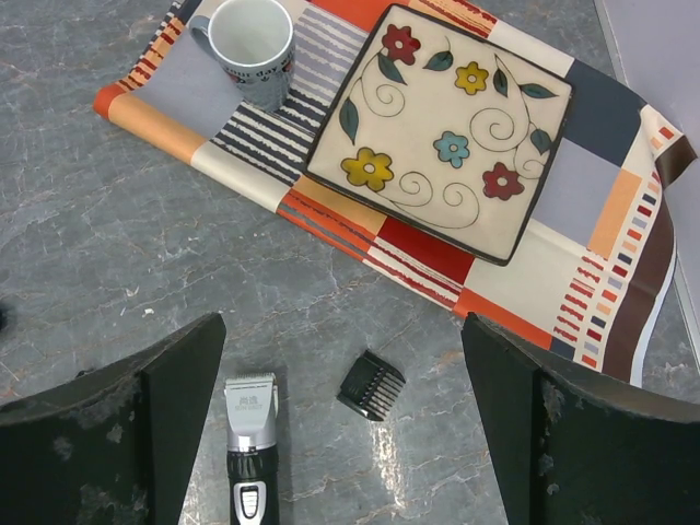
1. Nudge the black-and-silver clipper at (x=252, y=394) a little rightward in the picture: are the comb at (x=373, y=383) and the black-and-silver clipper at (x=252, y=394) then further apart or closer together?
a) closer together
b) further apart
a
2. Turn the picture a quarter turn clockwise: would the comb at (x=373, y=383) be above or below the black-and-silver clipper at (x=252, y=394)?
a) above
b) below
b
